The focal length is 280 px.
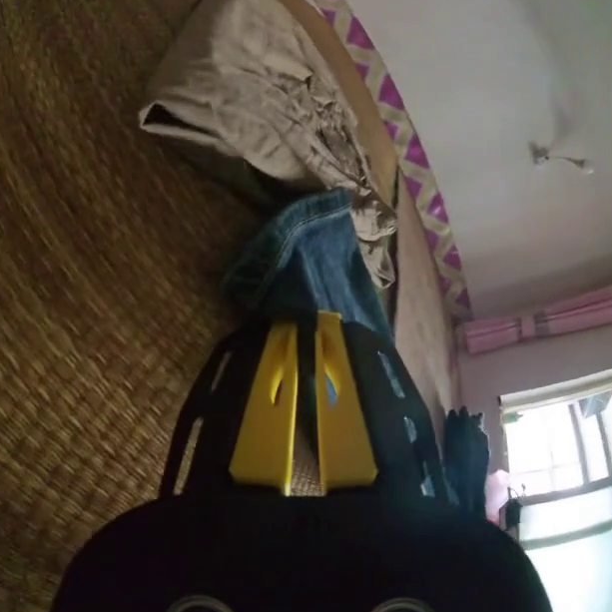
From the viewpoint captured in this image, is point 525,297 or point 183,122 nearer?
point 183,122

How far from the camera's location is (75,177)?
0.282ft

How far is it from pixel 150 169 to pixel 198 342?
0.09m

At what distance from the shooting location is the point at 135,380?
0.10 metres

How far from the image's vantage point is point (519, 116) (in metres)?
1.12

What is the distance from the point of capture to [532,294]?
5.780 feet

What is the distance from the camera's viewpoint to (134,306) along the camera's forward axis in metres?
0.10

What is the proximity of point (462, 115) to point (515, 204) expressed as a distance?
66.9cm

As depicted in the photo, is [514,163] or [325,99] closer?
[325,99]

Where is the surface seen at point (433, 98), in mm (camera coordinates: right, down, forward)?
(705, -1154, 1216)

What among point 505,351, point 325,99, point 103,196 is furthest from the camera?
point 505,351

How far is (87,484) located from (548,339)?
7.728 ft

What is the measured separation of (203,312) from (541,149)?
2.06 meters

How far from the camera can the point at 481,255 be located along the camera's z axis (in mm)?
1734

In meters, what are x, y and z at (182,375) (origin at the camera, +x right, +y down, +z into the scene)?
(-0.055, 0.031, 0.117)

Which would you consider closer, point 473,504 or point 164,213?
point 164,213

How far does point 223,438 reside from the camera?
0.07 meters

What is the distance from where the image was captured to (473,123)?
1.24 metres

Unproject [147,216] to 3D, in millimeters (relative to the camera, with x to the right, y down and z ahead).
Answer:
(-74, -42, 116)

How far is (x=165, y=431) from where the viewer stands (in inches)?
3.97

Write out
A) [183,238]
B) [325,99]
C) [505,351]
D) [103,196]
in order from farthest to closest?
1. [505,351]
2. [325,99]
3. [183,238]
4. [103,196]

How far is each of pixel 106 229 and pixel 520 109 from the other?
6.511 ft

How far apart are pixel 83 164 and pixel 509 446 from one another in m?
2.17
